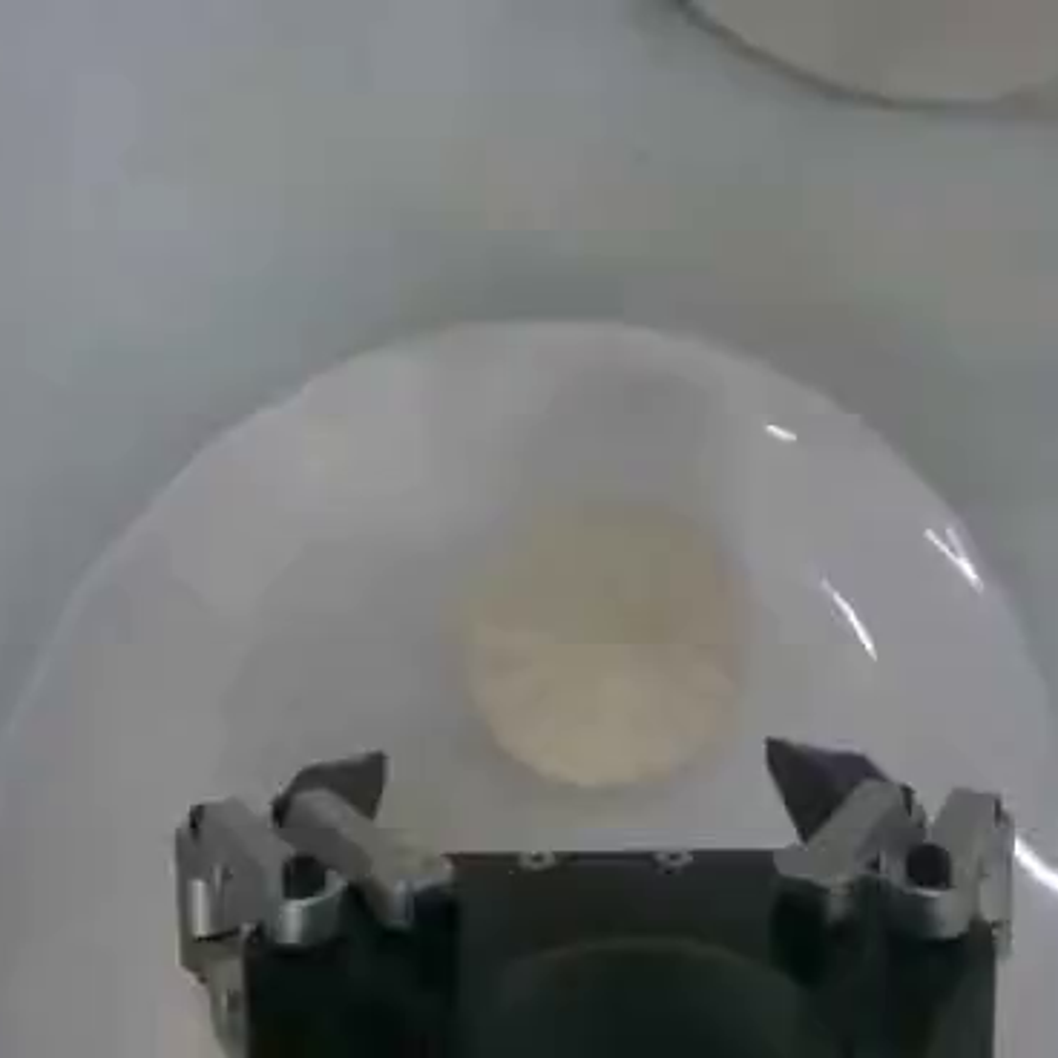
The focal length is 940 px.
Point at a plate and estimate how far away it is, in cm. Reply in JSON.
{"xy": [248, 656], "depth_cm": 24.9}
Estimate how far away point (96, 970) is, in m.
0.232
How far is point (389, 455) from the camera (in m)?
0.255
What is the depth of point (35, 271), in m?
0.251
